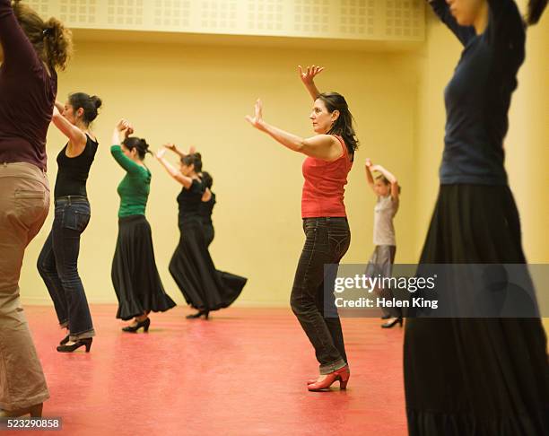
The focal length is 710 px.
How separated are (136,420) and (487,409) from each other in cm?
139

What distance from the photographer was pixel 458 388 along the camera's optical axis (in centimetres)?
192

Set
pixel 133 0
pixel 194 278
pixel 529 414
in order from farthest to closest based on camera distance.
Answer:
1. pixel 133 0
2. pixel 194 278
3. pixel 529 414

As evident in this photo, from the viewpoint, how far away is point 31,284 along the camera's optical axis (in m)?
8.56

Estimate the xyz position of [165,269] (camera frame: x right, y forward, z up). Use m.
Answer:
(-1.35, 8.77, -0.64)

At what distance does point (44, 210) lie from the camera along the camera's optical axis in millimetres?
2471

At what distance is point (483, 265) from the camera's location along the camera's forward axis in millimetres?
1908

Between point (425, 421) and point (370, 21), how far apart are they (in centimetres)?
687

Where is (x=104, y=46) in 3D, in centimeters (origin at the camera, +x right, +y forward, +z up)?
(-208, 870, 210)

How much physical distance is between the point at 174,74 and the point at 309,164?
5827 mm

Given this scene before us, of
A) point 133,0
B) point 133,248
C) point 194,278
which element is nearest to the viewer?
point 133,248

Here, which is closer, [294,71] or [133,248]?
[133,248]

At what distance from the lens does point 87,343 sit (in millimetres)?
4289

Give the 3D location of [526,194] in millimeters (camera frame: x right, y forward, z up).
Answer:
(1390, 3920, 131)

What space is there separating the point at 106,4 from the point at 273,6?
189cm

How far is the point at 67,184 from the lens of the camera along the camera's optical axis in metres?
4.06

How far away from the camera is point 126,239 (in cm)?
545

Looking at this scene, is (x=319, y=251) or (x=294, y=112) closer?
(x=319, y=251)

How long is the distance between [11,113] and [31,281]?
21.6ft

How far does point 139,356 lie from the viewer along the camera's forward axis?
14.2ft

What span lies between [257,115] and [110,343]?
264cm

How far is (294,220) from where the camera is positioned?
8.80 meters

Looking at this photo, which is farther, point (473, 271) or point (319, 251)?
point (319, 251)
